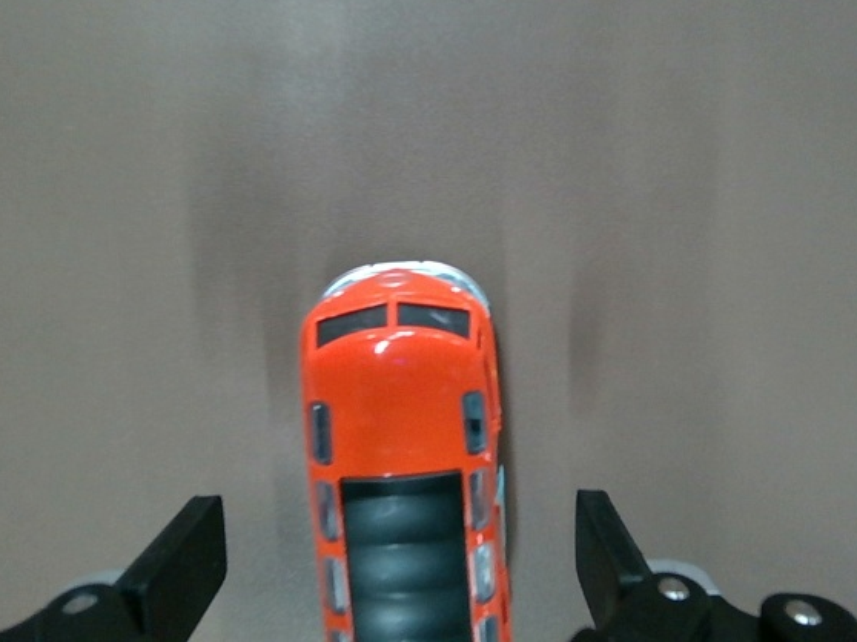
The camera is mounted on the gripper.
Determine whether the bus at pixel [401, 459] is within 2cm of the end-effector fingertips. Nope.
